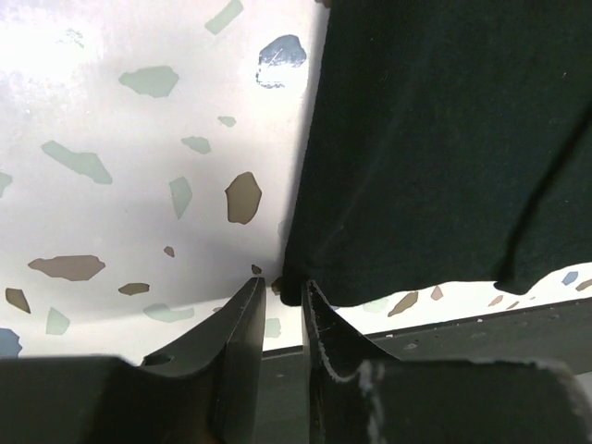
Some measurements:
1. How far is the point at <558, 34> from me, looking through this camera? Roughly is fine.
approximately 5 inches
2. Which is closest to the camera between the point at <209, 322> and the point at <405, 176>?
the point at <209, 322>
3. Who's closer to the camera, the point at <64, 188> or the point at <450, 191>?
the point at <64, 188>
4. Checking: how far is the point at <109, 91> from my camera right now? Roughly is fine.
approximately 4 inches
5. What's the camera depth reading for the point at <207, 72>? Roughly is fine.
approximately 4 inches
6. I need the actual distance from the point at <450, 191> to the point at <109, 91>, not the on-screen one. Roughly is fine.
approximately 5 inches
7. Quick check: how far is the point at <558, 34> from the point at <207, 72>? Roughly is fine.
approximately 5 inches
